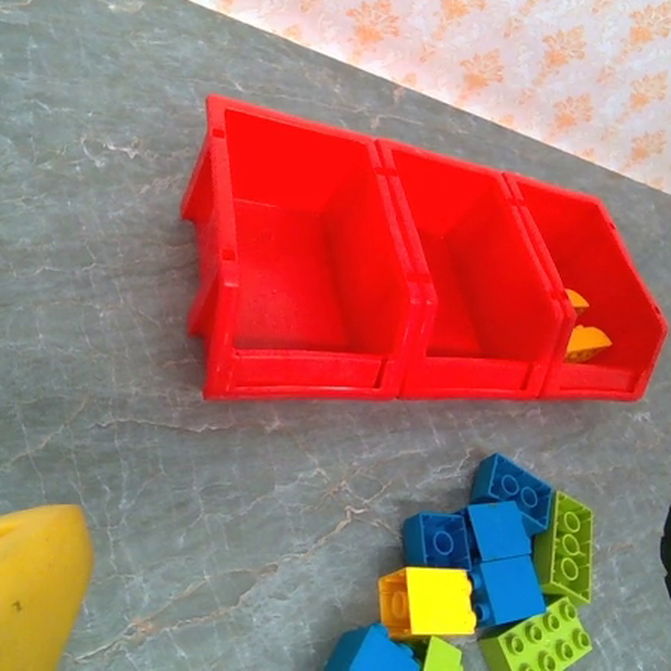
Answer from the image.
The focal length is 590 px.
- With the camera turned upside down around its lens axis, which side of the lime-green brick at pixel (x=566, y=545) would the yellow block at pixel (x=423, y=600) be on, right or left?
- Right
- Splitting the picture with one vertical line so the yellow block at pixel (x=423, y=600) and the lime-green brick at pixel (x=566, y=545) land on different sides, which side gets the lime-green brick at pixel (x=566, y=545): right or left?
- Right
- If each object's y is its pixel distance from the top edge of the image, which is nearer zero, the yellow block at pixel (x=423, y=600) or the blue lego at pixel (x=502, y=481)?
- The blue lego
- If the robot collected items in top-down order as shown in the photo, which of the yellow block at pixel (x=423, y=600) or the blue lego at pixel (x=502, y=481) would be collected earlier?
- The blue lego
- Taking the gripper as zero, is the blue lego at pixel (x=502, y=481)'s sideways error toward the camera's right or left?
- Right
